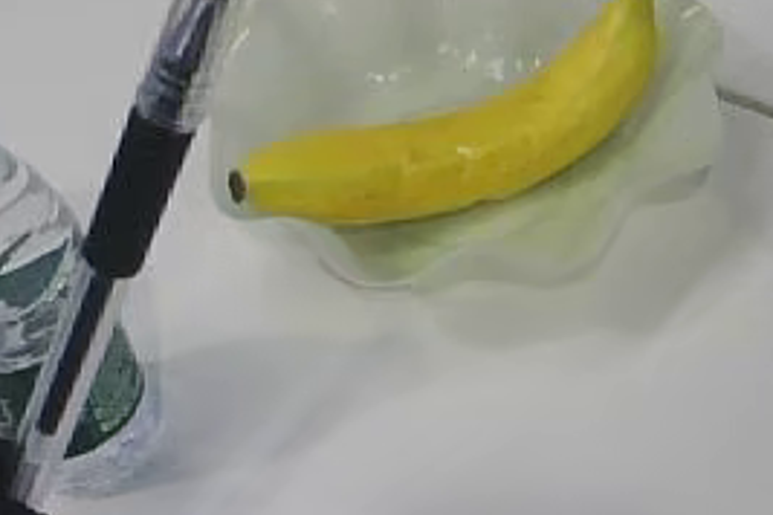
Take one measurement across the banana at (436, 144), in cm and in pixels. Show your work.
True span ≈ 16.6 cm
Opposite edges: (304, 219), (653, 24)
Apparent span = √((653 − 304)² + (219 − 24)²) = 400 px
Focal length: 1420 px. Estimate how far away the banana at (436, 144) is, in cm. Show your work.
Depth = focal length × true span / apparent span = 1420 × 16.6 / 400 = 58.9 cm
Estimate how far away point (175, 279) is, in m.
0.616
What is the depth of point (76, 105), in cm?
70.3
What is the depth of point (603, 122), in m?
0.599
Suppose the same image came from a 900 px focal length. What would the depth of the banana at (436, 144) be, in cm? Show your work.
Depth = focal length × true span / apparent span = 900 × 16.6 / 400 = 37.4 cm
